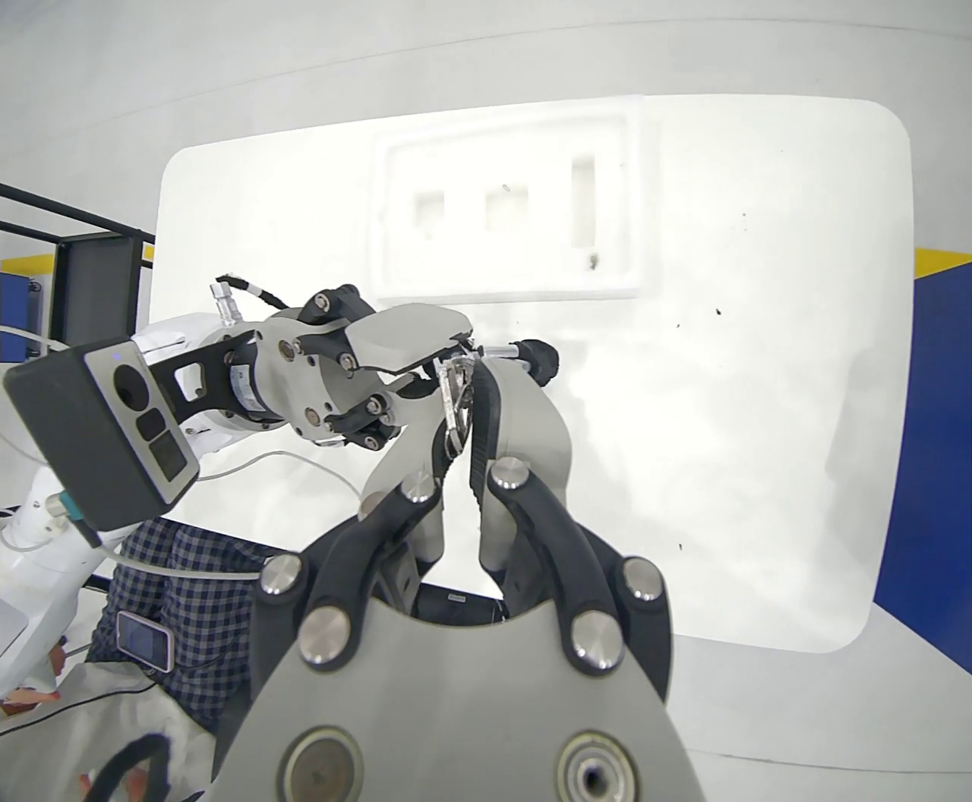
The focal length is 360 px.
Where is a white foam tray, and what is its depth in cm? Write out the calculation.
Position in the image: (516, 273)
Opposite edges: (370, 206), (648, 197)
Size in pixels = sqrt((648 - 370)^2 + (206 - 197)^2) = 278 px
Physical size: about 31.8 cm
Distance from the camera = focal length * physical size / size in pixels = 360 * 31.8 / 278 = 41.2 cm
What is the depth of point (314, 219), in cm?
48.9
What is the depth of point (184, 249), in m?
0.543
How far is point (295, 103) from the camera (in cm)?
118.6
